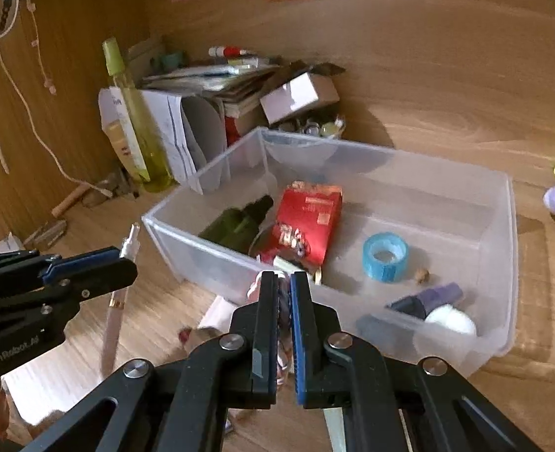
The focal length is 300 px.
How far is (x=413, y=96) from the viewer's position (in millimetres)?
312

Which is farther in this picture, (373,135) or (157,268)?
(373,135)

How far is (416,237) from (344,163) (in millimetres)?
99

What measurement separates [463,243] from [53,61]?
1.912 feet

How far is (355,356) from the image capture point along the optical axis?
7.3cm

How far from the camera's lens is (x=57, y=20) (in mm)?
288

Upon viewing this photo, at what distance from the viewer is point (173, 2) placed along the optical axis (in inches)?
14.95

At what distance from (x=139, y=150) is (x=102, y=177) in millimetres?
166

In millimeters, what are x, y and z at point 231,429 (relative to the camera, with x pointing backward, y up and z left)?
(-164, -133, 30)

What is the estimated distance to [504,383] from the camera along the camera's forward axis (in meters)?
0.15

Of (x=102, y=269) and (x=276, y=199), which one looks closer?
(x=102, y=269)

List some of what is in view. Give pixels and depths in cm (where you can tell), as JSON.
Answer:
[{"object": "pink-and-white braided cord", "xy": [283, 298]}, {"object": "red packet", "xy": [309, 220], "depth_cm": 27.3}, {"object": "blue tape roll", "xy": [385, 257], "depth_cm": 24.6}, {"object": "dark bottle", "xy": [235, 222], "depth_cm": 27.3}, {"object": "bin", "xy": [508, 254], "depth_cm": 14.6}]

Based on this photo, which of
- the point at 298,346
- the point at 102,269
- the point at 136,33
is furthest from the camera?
the point at 136,33

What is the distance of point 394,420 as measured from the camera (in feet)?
0.17

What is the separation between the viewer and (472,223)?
0.785 feet

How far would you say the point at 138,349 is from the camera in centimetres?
22.0

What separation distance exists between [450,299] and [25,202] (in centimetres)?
54.5

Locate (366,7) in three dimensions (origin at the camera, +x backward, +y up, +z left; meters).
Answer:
(-0.269, 0.246, -0.102)
